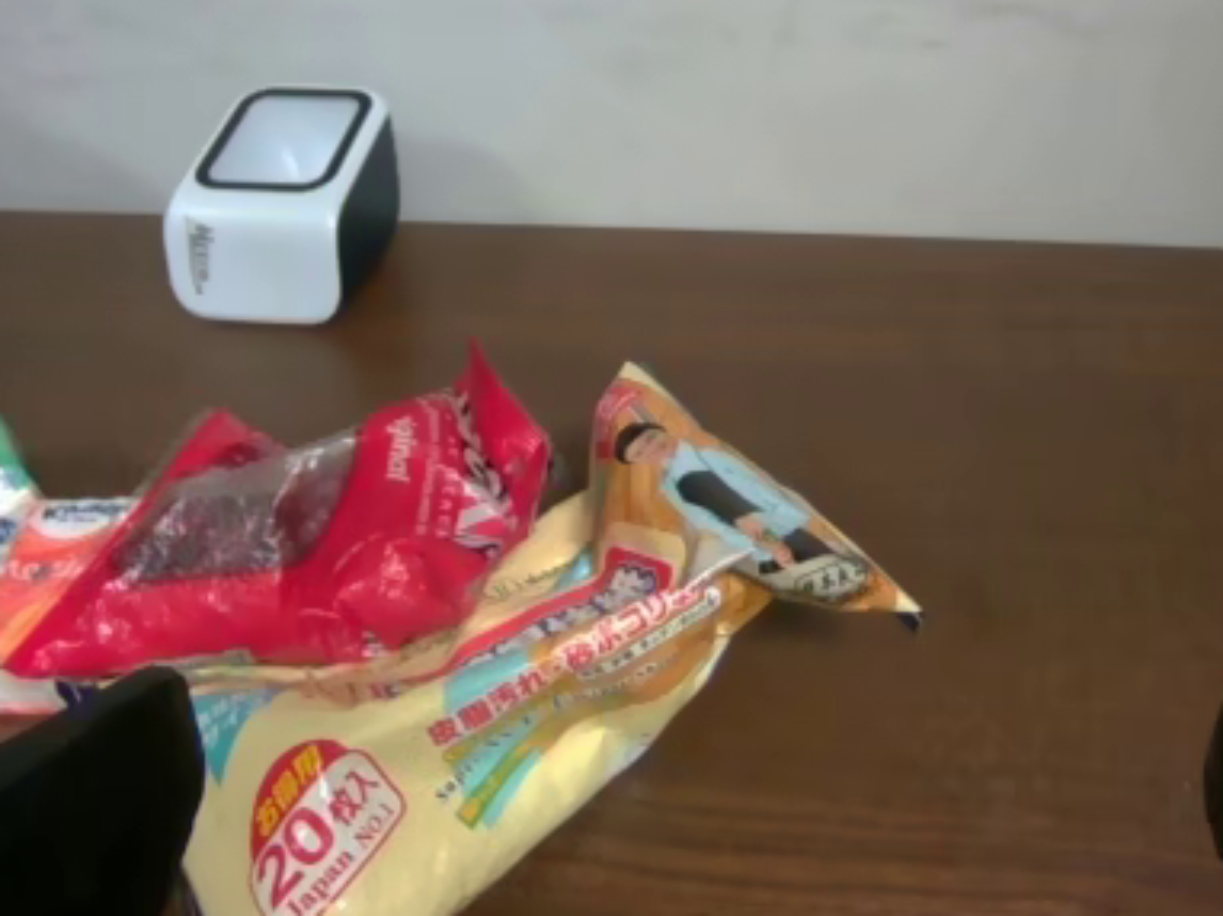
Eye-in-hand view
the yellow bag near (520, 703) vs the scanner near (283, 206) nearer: yellow bag
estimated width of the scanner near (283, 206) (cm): 11.7
